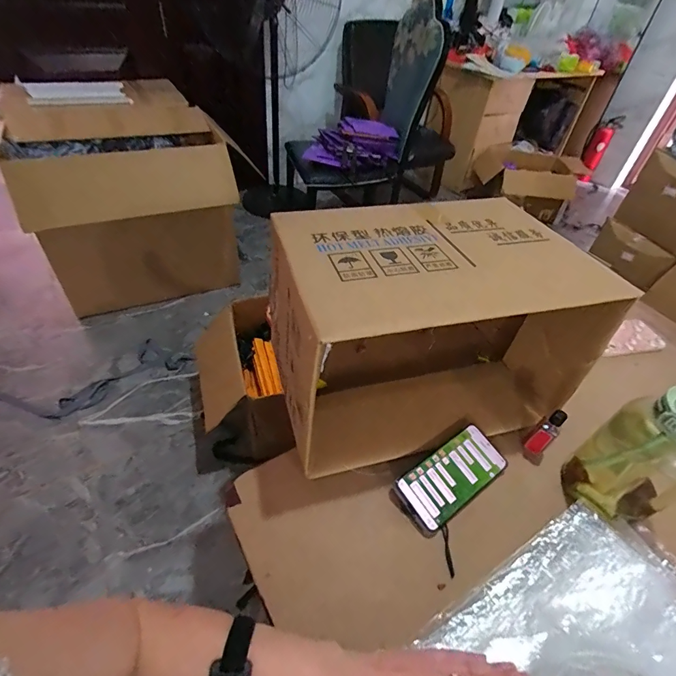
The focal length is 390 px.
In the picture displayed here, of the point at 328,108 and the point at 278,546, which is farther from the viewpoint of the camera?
the point at 328,108

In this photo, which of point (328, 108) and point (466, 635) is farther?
point (328, 108)

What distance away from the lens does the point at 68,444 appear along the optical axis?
1283mm

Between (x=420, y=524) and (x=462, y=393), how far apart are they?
8.38 inches

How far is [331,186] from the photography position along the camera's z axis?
1.893m

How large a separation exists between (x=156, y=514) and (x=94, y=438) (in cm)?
36.6

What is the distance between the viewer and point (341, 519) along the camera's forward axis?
1.654 feet

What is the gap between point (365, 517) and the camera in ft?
1.654

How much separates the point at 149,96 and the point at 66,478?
4.646 feet

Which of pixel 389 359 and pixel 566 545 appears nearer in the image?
pixel 566 545

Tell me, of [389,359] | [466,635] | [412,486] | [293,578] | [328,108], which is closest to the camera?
[466,635]

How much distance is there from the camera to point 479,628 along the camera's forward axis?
42.3cm

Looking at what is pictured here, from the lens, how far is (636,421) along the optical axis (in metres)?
0.490

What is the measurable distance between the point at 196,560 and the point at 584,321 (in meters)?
1.113

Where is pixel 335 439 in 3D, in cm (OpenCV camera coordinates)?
(-0.3, 14.6, 56.7)

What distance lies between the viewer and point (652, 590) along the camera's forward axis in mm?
440

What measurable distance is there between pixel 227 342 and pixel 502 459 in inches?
49.17

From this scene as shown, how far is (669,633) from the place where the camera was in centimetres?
41.8

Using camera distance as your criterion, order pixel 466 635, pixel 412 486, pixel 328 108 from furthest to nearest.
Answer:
1. pixel 328 108
2. pixel 412 486
3. pixel 466 635

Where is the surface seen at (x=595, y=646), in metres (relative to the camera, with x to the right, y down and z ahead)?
(0.268, 0.321, 0.410)

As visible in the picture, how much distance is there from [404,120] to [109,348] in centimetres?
160.6

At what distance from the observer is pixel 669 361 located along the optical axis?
2.539 ft

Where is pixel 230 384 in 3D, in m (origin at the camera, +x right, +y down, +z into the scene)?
(-0.413, 0.176, 1.512)
